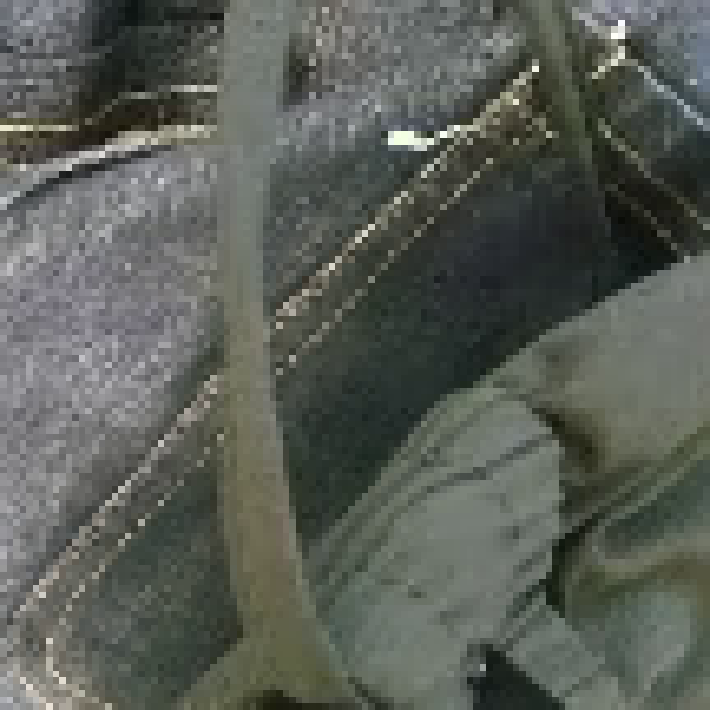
camera to the spot at x=167, y=371 distance pls
Roughly is fine. approximately 10 inches
The spot at x=384, y=115 and the spot at x=121, y=318: distance? Roughly is fine. approximately 2 inches
From the viewpoint of this shot, is the spot at x=483, y=141 under 20 inches away? yes
Let me know the depth of the spot at x=42, y=325. Roughly is fine. approximately 10 inches
How far does the spot at x=42, y=325 sit from the spot at x=483, y=141? Roughly is fine. approximately 3 inches
